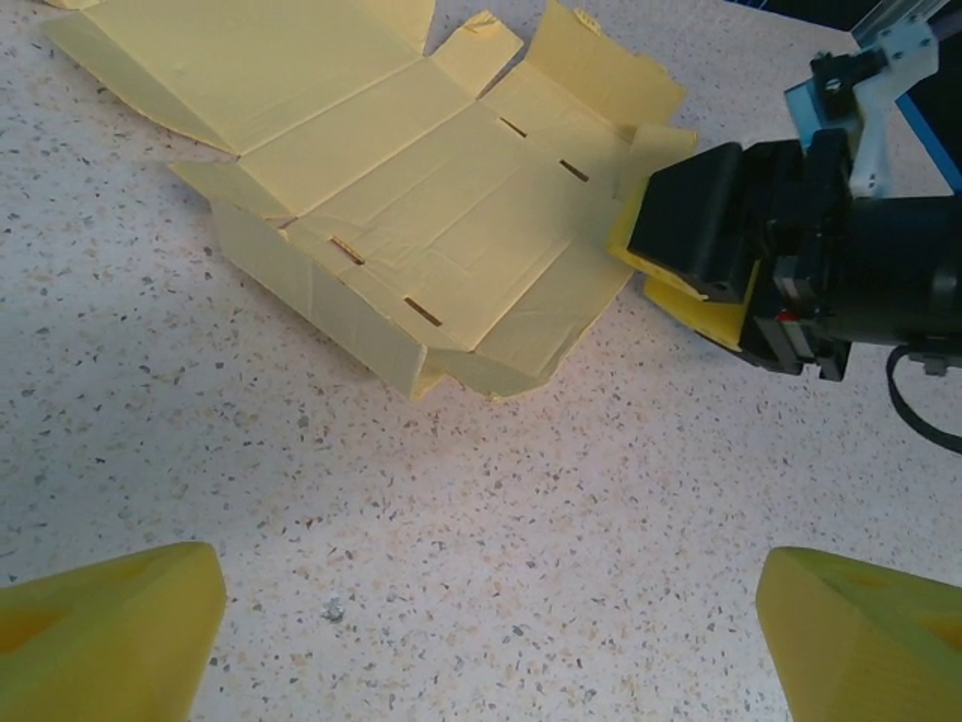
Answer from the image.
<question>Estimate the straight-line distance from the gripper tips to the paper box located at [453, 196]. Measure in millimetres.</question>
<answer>248</answer>
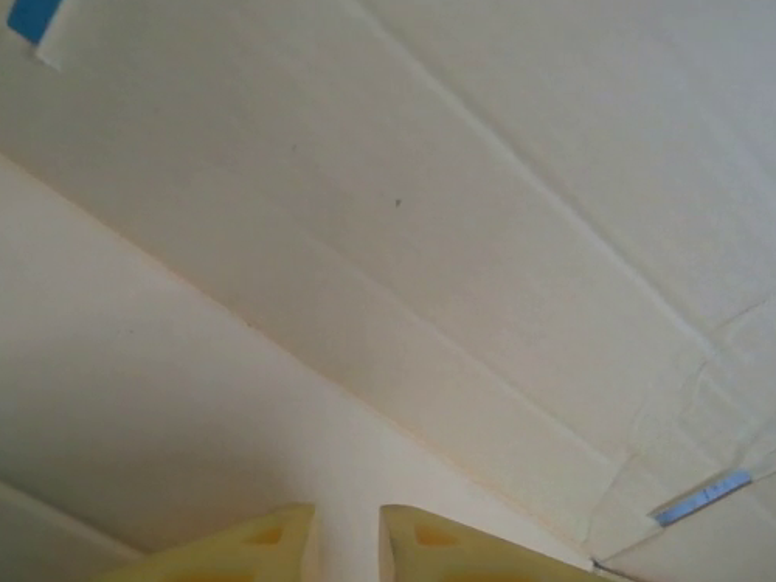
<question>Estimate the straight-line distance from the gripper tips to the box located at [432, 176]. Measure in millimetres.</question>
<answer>57</answer>
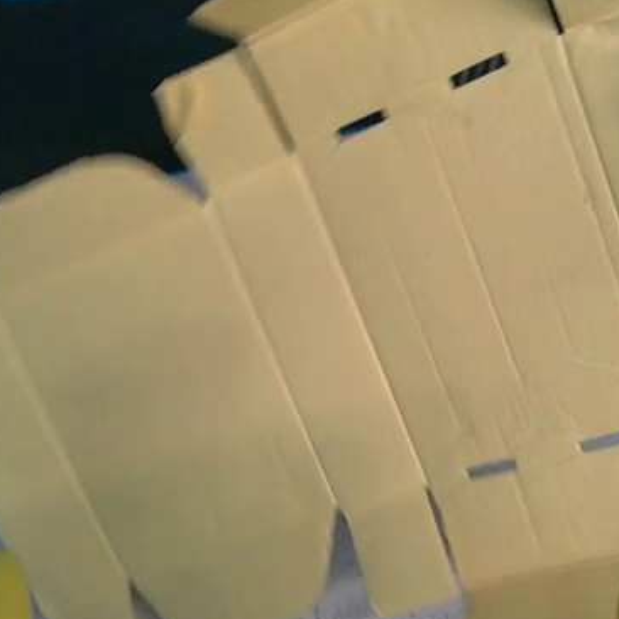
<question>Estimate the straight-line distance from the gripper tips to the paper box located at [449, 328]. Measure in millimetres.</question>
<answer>158</answer>
